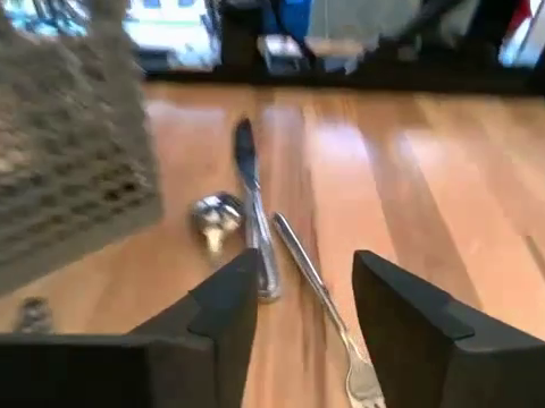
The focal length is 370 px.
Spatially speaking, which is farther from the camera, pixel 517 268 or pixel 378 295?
pixel 517 268

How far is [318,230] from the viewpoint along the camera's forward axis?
0.28 metres

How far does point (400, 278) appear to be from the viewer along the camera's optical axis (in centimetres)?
8.4

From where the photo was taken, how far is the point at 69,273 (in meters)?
0.24

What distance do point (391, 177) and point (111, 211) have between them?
23.4 cm

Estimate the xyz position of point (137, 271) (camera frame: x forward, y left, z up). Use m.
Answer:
(0.241, 0.089, -0.045)

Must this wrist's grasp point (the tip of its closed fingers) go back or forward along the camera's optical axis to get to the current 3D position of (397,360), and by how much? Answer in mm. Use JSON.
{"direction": "back", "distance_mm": 34}

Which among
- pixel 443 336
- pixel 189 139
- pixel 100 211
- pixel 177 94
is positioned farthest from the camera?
pixel 177 94

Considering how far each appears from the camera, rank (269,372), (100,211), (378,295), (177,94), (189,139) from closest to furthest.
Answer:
(378,295)
(269,372)
(100,211)
(189,139)
(177,94)

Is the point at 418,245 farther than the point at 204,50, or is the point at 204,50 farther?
the point at 204,50

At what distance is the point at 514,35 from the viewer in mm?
487

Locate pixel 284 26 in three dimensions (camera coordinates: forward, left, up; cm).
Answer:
(43.7, -1.4, 21.1)

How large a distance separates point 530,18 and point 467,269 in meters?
0.41

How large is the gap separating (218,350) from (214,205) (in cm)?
21.2

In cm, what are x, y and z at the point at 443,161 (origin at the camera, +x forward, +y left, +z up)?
(35.9, -16.7, 4.1)

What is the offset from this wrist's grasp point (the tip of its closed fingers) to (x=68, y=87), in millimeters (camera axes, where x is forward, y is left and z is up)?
(74, 112, 79)

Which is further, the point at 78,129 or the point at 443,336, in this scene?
the point at 78,129

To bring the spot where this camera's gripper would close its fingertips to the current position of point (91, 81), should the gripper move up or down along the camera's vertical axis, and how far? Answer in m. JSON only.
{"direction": "up", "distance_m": 0.083}

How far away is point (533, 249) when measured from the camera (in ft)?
0.90

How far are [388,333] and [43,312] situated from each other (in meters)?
0.21

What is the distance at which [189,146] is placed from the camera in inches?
13.99

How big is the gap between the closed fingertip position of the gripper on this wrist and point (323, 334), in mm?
119

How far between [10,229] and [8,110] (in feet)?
0.24

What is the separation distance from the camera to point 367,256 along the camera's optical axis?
0.10 metres

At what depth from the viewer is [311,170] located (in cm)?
33.3

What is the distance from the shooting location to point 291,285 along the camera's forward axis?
0.24 meters

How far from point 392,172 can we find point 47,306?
287 mm
